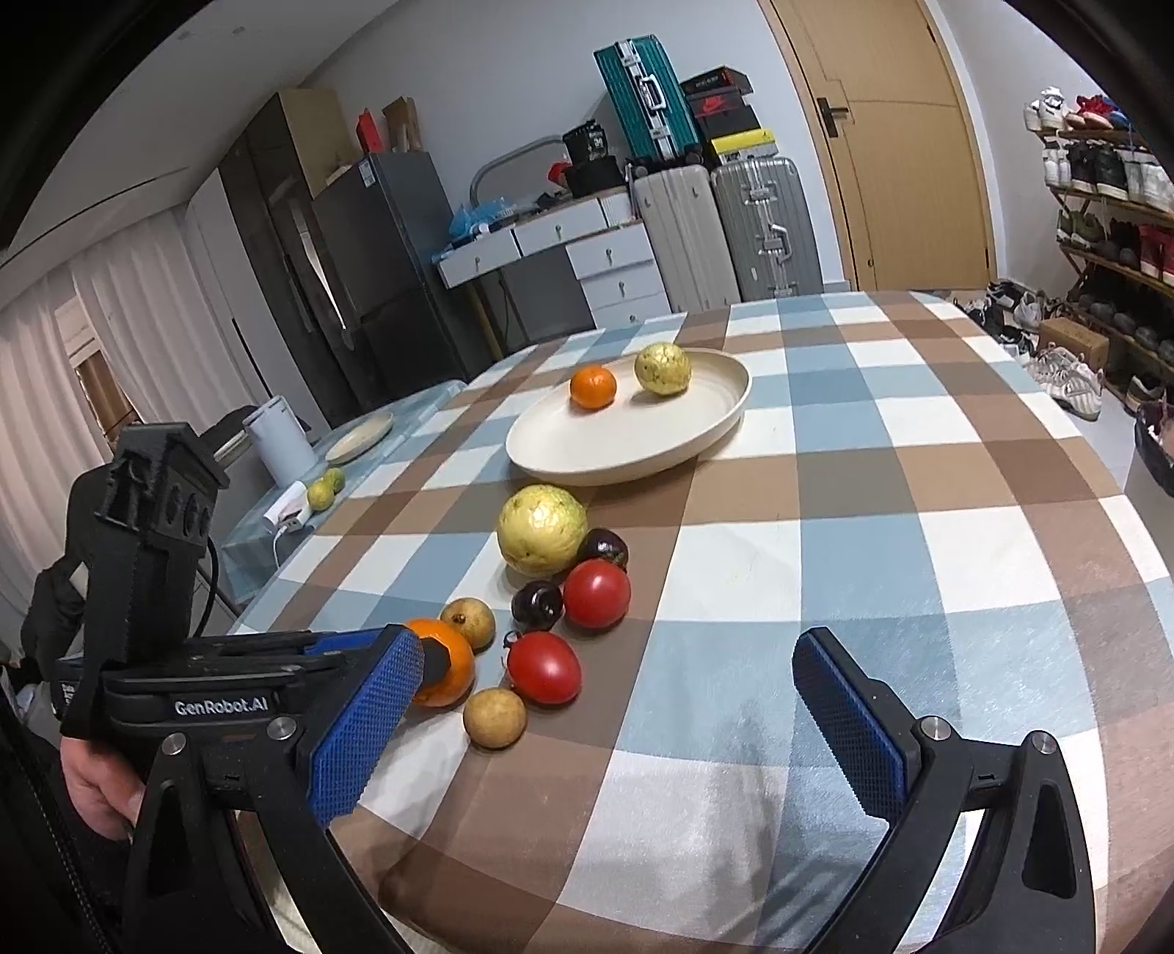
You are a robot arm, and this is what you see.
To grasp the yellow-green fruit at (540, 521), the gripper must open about 4.3 cm.
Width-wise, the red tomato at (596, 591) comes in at 3.0 cm.
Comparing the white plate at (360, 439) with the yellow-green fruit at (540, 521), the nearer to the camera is the yellow-green fruit.
